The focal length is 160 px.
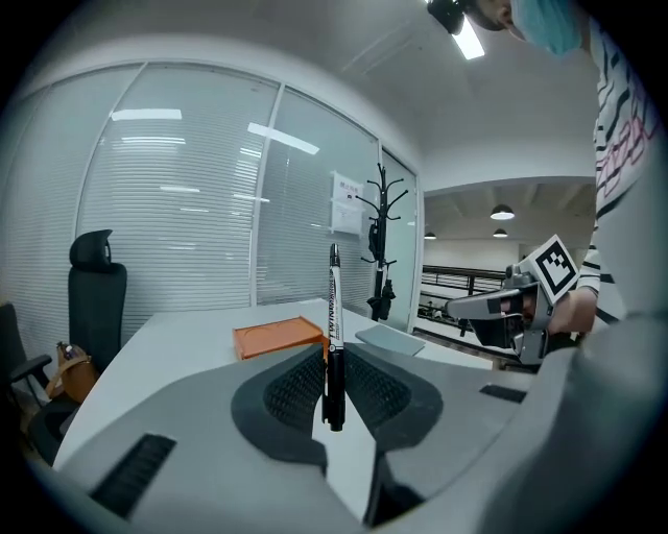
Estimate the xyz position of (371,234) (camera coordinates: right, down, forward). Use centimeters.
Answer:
(29.0, -25.0, 115.6)

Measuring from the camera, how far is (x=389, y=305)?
3.521 ft

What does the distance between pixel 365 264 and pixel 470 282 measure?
1.589m

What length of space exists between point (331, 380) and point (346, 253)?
3.973ft

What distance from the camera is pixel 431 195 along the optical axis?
7.362 ft

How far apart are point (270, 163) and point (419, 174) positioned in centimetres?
225.7

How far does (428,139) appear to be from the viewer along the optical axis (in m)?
2.031

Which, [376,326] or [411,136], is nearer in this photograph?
[376,326]

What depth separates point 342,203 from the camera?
121.1cm

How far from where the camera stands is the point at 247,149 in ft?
2.467

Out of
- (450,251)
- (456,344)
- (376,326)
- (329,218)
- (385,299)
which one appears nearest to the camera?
(376,326)

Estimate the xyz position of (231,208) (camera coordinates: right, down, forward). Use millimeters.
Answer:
(-555, -326, 750)

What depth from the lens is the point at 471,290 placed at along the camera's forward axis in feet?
5.585

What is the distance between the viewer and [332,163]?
1.126 metres

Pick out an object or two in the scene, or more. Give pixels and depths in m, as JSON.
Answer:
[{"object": "box", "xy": [280, 337], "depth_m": 0.428}]

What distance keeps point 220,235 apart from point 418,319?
291.0 cm

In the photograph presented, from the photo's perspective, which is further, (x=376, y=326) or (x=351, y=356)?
(x=376, y=326)

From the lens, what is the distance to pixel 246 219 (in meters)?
0.810
